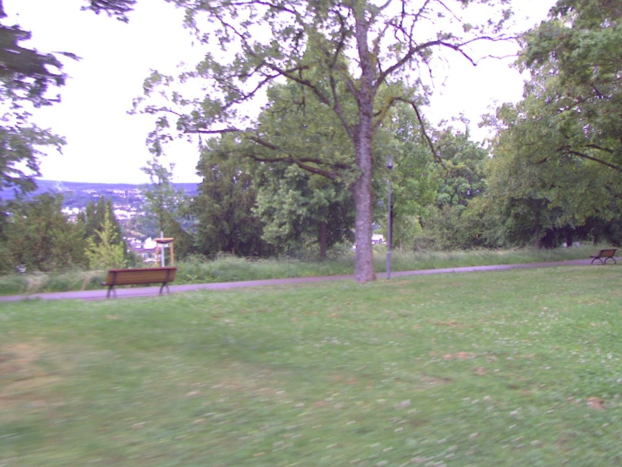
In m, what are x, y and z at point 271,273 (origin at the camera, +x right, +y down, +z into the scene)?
(-1.45, 1.43, 21.14)

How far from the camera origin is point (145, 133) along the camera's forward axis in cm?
1428

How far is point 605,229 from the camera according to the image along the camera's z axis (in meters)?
48.9

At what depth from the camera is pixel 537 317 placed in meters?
8.18

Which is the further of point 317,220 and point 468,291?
point 317,220

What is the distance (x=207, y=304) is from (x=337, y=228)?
1812 centimetres

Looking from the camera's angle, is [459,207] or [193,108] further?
[459,207]

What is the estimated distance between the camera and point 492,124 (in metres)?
24.1

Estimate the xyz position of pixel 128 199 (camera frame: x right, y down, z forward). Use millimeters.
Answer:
(-15136, -2674, 46934)

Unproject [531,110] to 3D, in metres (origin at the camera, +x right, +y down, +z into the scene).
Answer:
(8.82, -4.76, 22.38)

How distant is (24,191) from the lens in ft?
64.0

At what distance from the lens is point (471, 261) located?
28.2 meters

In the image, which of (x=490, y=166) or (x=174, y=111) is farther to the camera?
(x=490, y=166)

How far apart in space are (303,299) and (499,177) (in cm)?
1738

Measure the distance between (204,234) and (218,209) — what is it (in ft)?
5.00

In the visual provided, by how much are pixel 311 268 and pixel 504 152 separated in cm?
1337

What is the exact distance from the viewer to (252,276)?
2057 centimetres

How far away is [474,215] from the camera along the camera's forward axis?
55850mm

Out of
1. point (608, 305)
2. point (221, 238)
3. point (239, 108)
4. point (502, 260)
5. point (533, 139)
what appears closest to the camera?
point (608, 305)

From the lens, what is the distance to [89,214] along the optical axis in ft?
142

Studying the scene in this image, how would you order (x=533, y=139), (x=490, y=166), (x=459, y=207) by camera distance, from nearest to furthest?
(x=533, y=139)
(x=490, y=166)
(x=459, y=207)

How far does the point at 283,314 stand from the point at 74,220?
36202mm

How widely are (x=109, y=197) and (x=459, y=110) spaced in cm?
3301
